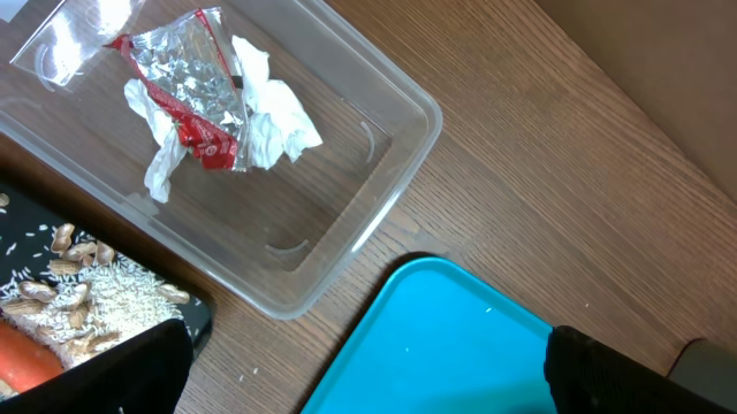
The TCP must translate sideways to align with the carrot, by 26.1 cm to the left.
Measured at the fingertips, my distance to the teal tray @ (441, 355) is 30.0 cm.
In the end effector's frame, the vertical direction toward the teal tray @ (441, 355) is down.
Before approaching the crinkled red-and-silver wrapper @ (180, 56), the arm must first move 13.8 cm to the left and 5.2 cm up.
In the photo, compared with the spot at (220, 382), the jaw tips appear higher.
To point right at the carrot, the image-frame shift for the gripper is down.
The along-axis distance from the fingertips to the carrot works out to 13.1 cm.
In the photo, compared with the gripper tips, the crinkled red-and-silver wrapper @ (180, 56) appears higher.
